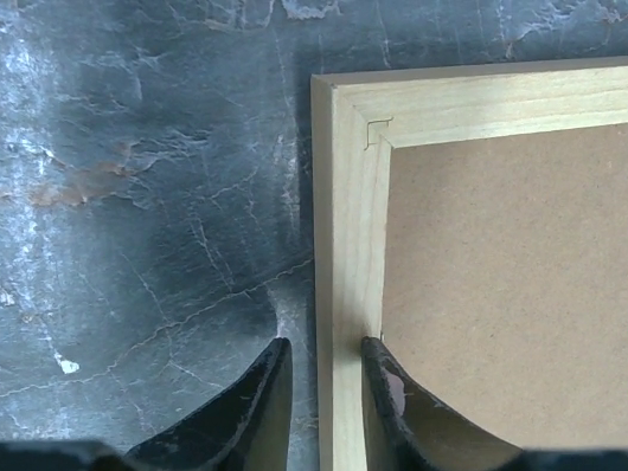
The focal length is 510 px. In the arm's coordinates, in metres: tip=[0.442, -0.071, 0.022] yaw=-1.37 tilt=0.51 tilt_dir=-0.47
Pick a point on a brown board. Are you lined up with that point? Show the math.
Brown board: at (604, 292)
Where the gripper would land: (322, 345)
Error right in the image ≈ 0.110 m
Error up in the image ≈ -0.004 m
Image right, in the arm's axes = (cos(yaw), sin(yaw)) = (cos(-1.37), sin(-1.37)) = (0.199, -0.980)
Image up, in the arm's axes = (-sin(yaw), cos(yaw)) = (0.980, 0.199)
Move = error right × image right + error up × image up = 0.110 × (0.199, -0.980) + (-0.004) × (0.980, 0.199) = (0.018, -0.109) m
New position = tip + move = (0.442, -0.071) + (0.018, -0.109) = (0.460, -0.180) m
Distance to move = √(0.018² + (-0.109)²) = 0.110 m
Lined up (within 0.02 m)? 0.110 ≥ 0.02, so no
